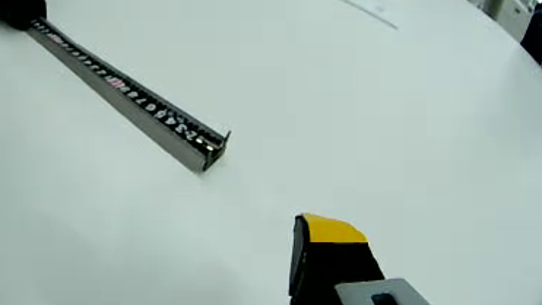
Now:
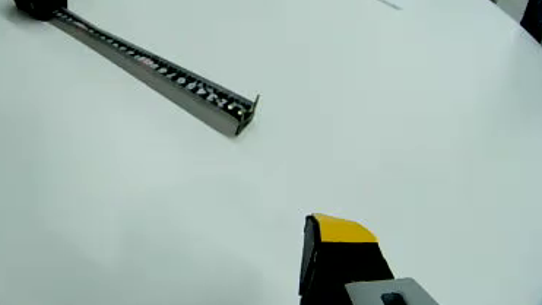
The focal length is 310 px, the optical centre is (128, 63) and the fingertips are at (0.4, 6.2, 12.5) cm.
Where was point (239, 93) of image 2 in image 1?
[210, 126]
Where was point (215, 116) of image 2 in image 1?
[183, 149]
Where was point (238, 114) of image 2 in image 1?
[207, 149]
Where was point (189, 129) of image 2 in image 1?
[155, 161]
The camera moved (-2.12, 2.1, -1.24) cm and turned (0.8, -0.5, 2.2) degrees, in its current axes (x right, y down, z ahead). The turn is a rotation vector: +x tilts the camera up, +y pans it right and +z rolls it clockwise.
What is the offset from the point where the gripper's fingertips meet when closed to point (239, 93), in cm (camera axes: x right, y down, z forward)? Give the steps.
In image 1: (210, 126)
Lens distortion: small
Corrected for the turn = (210, 126) rotated by (-0.8, 0.5, -2.2) degrees = (216, 127)
Parallax in y = 127 - 93 = 34 px
Pixels from centre = 127 - 63 = 64 px
Depth = (focal length · move down - pixels from centre · move ahead) / parallax = (310 · 2.1 - 64 · (-1.24)) / 34 = (651 - (-79.36)) / 34 = 730.36 / 34 = 21.5 cm
Right of the camera ≈ 8.2 cm
Down from the camera ≈ 2.2 cm
Offset = (right, down, depth) - fingertips = (8.2, 2.2, 21.5) - (0.4, 6.2, 12.5) = (7.8, -4.0, 9.0) cm
Between the fingers? no
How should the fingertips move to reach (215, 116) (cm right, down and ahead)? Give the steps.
In image 1: (183, 149)
Lens distortion: small
Corrected for the turn = (183, 149) rotated by (-0.8, 0.5, -2.2) degrees = (189, 152)
Parallax in y = 152 - 116 = 36 px
Pixels from centre = 152 - 63 = 89 px
Depth = (focal length · move down - pixels from centre · move ahead) / parallax = (310 · 2.1 - 89 · (-1.24)) / 36 = (651 - (-110.36)) / 36 = 761.36 / 36 = 21.1 cm
Right of the camera ≈ 6.2 cm
Down from the camera ≈ 3.7 cm
Offset = (right, down, depth) - fingertips = (6.2, 3.7, 21.1) - (0.4, 6.2, 12.5) = (5.8, -2.5, 8.6) cm
Between the fingers? no
